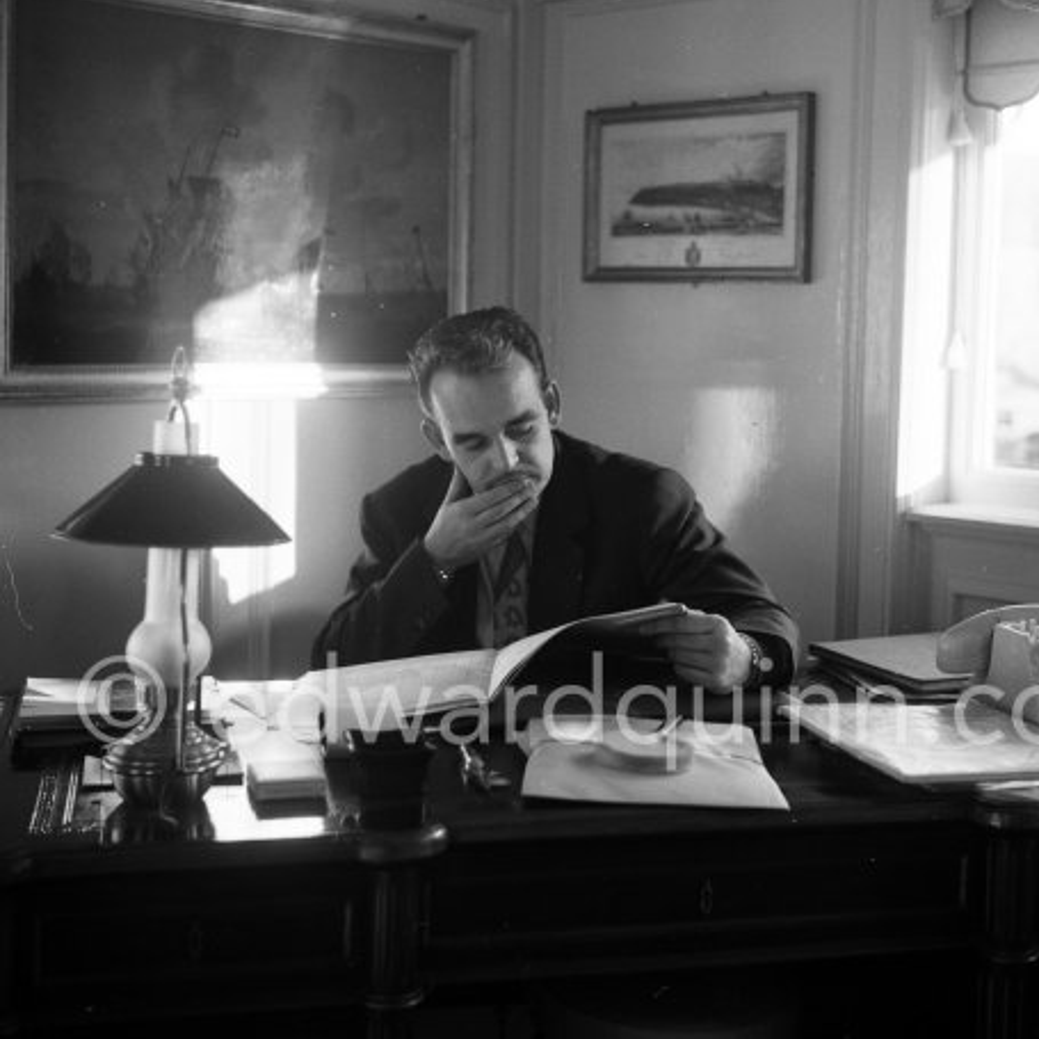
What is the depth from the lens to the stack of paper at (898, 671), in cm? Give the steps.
Opposite edges: (809, 646), (967, 683)
Actual span parallel to the image plane ≈ 29.8 cm
Span in the image = √((967 − 809)² + (683 − 646)²) = 162 px
Focal length ≈ 1610 px
Distance from the camera = focal length × actual span ÷ span in the image = 1610 × 29.8 ÷ 162 = 296.2 cm
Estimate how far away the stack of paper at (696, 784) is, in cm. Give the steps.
Opposite edges: (522, 782), (783, 792)
Actual span parallel to the image plane ≈ 34.8 cm
Span in the image = √((783 − 522)² + (792 − 782)²) = 261 px
Distance from the camera = focal length × actual span ÷ span in the image = 1610 × 34.8 ÷ 261 = 214.7 cm
